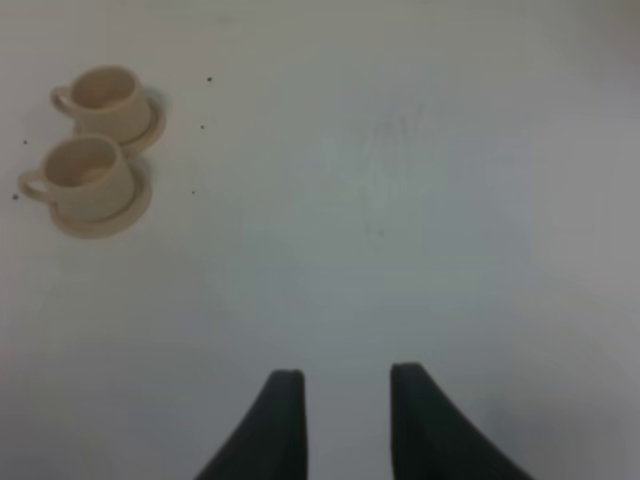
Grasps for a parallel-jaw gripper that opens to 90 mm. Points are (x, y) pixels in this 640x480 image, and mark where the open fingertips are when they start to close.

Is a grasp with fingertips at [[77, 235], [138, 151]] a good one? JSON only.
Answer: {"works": true}

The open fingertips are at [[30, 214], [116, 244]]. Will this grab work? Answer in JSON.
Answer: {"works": false, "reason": "slips"}

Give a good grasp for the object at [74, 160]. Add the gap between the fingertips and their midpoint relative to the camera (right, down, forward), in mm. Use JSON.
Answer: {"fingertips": [[37, 207], [143, 166]], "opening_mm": 77, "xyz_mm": [-166, -39, 442]}

